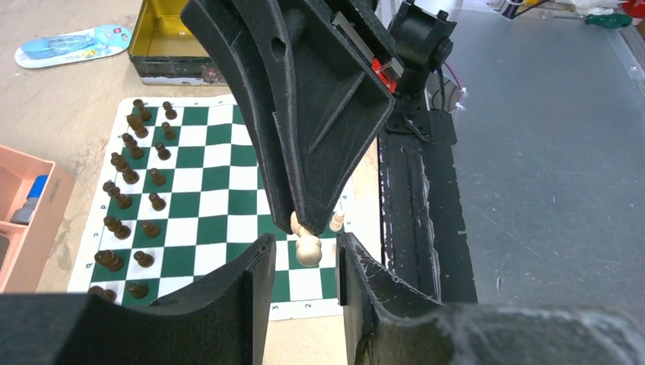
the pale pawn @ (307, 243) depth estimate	14.1 centimeters
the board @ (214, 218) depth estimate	41.2 centimeters
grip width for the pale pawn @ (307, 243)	1.1 centimeters
